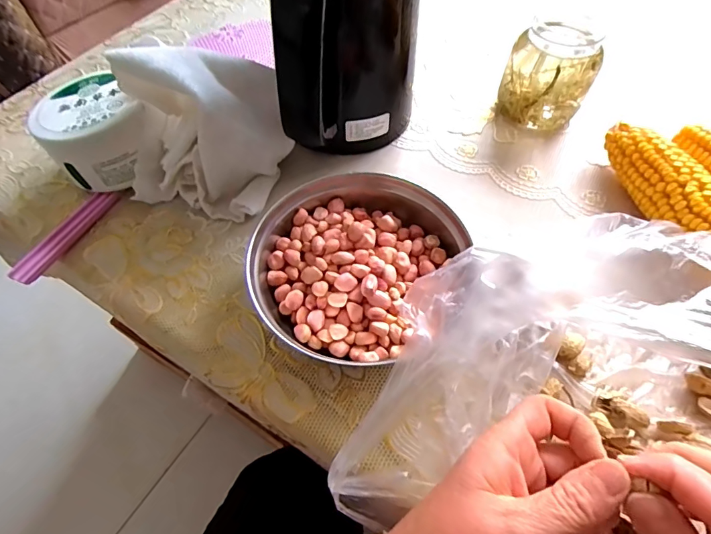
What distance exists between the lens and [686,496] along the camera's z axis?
0.17 metres

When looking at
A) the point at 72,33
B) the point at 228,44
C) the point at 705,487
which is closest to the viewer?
the point at 705,487

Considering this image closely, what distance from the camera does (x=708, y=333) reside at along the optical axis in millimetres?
201

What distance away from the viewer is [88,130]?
31.3 cm

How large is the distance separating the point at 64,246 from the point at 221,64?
0.18m

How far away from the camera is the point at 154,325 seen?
300mm

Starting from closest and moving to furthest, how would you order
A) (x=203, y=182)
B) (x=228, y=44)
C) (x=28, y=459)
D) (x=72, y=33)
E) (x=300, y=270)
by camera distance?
(x=300, y=270) → (x=203, y=182) → (x=228, y=44) → (x=72, y=33) → (x=28, y=459)

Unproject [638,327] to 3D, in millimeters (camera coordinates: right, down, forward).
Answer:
(132, 28, 205)

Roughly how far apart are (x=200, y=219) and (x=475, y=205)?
8.84 inches

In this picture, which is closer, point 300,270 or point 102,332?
point 300,270

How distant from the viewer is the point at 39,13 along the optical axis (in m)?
0.87

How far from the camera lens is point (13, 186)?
0.37 meters

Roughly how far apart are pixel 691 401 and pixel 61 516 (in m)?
0.84

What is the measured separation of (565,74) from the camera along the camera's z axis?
37.3cm

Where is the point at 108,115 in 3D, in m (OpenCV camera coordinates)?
(-0.187, -0.114, 0.319)

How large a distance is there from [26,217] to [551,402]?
40.2cm

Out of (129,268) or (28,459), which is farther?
(28,459)

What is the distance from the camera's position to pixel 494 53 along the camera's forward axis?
48.1 cm

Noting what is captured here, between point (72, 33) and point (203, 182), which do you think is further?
point (72, 33)

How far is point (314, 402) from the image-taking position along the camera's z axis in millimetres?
268

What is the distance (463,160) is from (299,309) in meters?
0.21

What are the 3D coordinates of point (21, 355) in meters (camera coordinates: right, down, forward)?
(-0.739, 0.195, 0.927)

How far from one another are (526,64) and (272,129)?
0.756 feet
